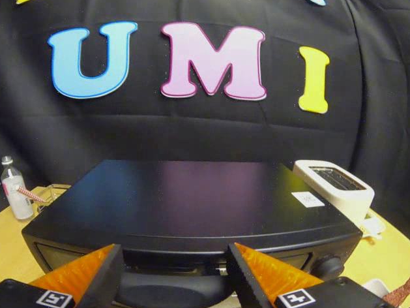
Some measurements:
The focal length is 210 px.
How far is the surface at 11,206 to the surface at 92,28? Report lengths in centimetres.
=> Close to 68.9 cm.
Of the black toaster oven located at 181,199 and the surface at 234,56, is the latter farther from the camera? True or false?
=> True.
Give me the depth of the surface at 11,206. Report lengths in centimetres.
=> About 33.5 cm from the camera.
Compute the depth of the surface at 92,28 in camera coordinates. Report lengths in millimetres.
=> That's 540 mm.
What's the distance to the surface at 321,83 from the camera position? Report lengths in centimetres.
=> About 74.1 cm from the camera.
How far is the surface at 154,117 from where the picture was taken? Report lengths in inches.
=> 26.1 in from the camera.
